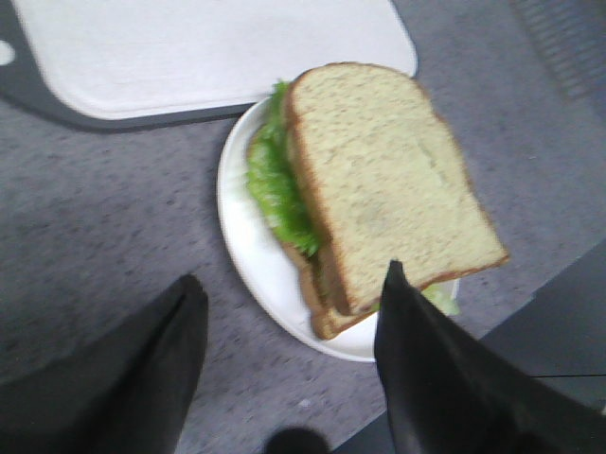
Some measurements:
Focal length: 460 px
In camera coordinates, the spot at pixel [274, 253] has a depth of 10.9 in.
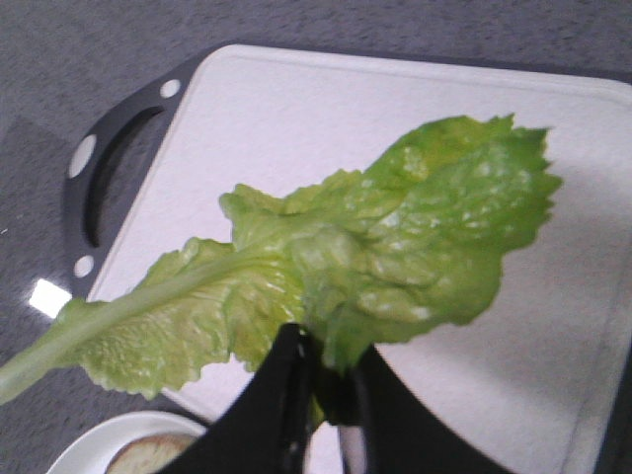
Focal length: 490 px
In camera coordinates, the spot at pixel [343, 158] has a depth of 11.2 in.
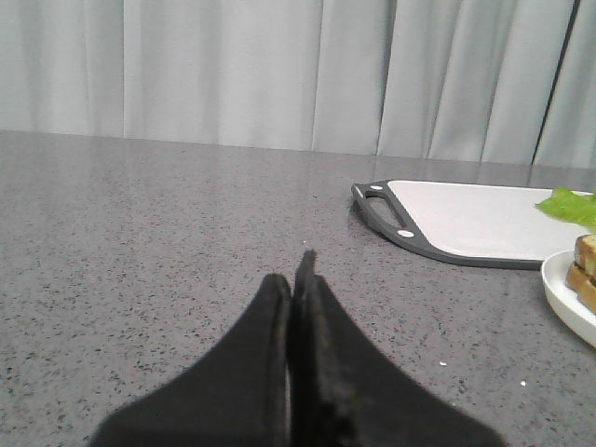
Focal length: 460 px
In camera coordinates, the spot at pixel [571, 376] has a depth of 10.5 in.
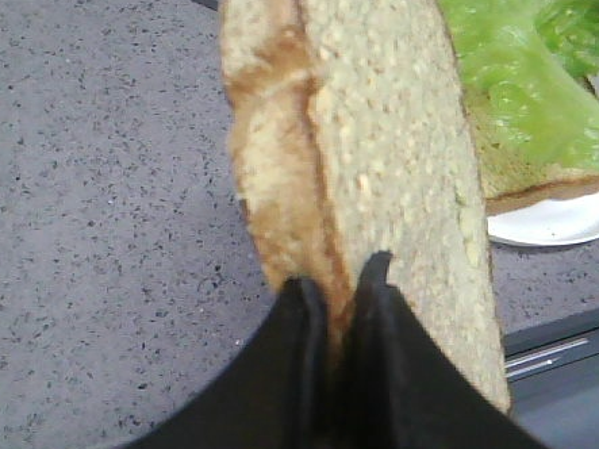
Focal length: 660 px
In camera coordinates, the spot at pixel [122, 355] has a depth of 11.3 in.
